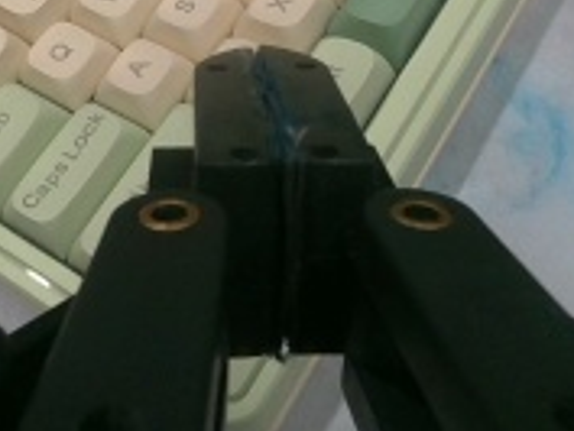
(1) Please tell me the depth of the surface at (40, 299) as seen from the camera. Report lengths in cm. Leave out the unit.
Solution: 13.8
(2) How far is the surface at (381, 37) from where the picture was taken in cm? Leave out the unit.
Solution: 14.8
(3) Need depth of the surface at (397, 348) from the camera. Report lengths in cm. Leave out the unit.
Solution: 7.6
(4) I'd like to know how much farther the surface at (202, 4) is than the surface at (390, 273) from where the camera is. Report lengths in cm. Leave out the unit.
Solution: 8.0
